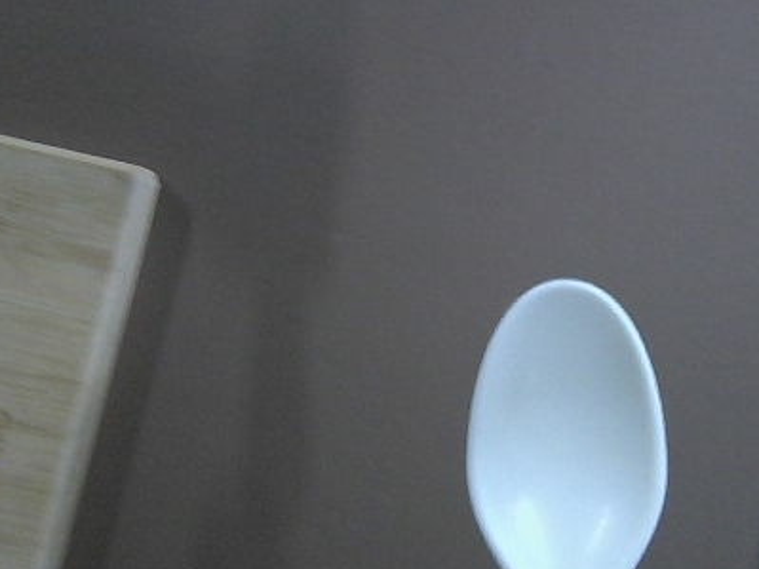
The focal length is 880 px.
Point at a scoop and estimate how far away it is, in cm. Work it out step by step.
Position in the image: (567, 442)
Edges: (470, 489), (664, 489)
Span in pixels = 664 - 470 = 194 px
True span ~ 3.3 cm
Depth = focal length * true span / span in pixels = 880 * 3.3 / 194 = 15.0 cm
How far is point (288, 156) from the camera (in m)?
0.301
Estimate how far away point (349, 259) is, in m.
0.303
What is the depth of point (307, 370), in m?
0.303
